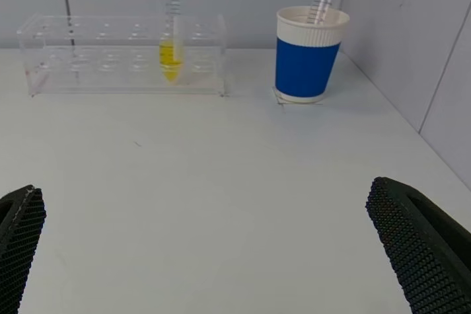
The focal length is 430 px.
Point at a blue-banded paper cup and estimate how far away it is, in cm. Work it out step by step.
Pixel: (309, 41)
Edges: (310, 102), (312, 23)
Span in pixels = sqrt((312 - 310)^2 + (102 - 23)^2) = 79 px
True span ≈ 9.0 cm
Depth = focal length * true span / span in pixels = 430 * 9.0 / 79 = 49.0 cm
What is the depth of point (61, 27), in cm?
65.4
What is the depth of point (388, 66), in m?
0.512
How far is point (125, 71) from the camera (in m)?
0.528
